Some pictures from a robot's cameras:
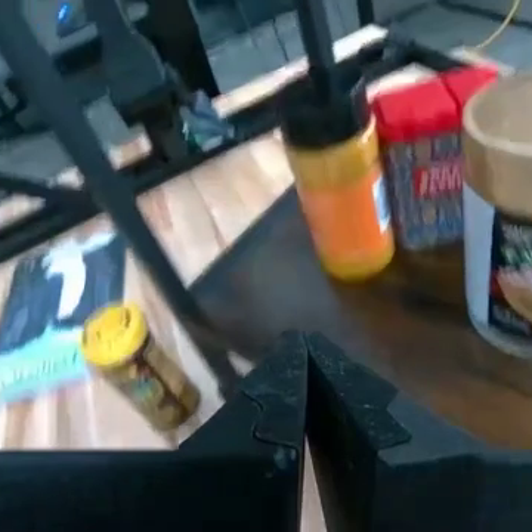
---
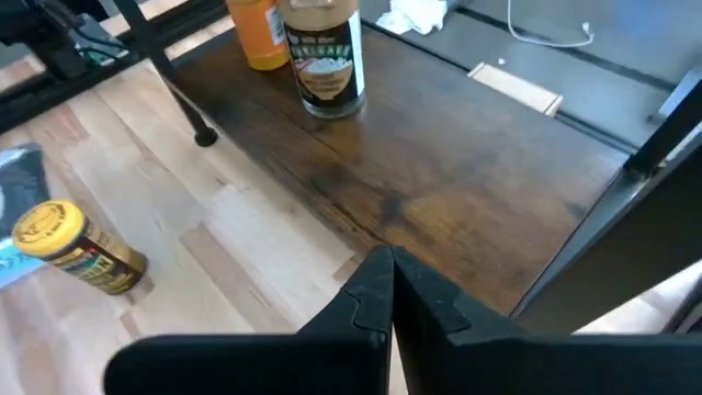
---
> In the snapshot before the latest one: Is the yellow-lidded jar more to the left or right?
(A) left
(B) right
(A)
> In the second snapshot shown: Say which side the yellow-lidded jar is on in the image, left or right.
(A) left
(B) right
(A)
